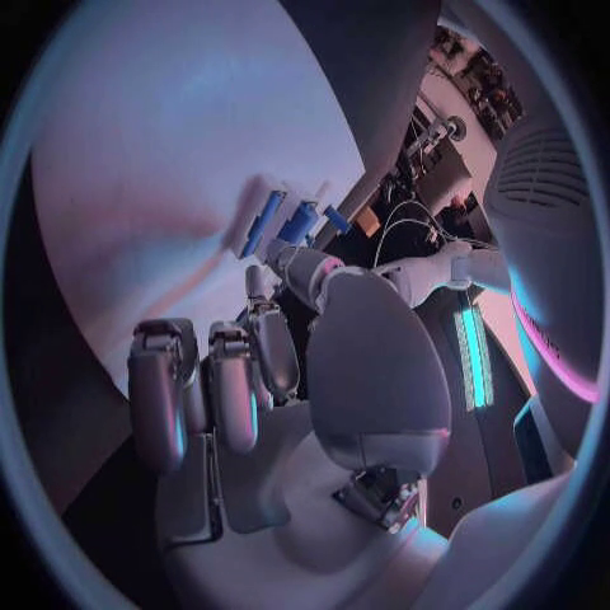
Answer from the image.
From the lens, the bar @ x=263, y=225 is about 11.6 centimeters away.
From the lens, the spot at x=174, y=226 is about 7.0 centimeters away.
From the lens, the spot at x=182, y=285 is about 10.9 centimeters away.
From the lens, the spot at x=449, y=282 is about 39.5 centimeters away.
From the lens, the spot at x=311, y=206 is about 14.4 centimeters away.
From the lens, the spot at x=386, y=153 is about 30.6 centimeters away.
